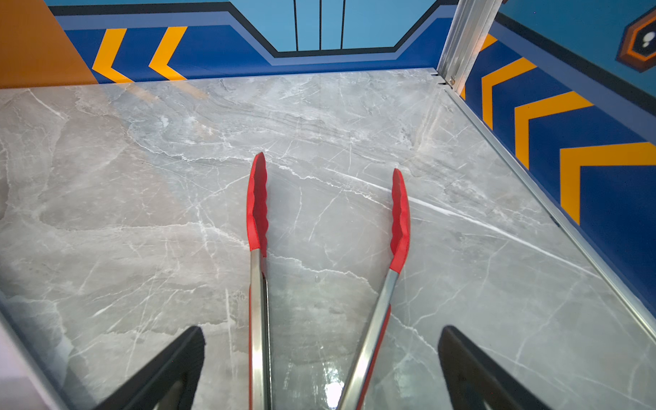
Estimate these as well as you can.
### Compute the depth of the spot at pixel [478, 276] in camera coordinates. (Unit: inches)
7.3 inches

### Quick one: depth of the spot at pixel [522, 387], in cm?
6.7 centimetres

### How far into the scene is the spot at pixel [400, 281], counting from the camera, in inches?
7.1 inches

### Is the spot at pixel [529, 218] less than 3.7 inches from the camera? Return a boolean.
false

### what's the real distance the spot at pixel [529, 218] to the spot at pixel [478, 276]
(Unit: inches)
3.3 inches

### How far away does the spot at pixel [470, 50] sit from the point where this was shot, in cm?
39.0 centimetres

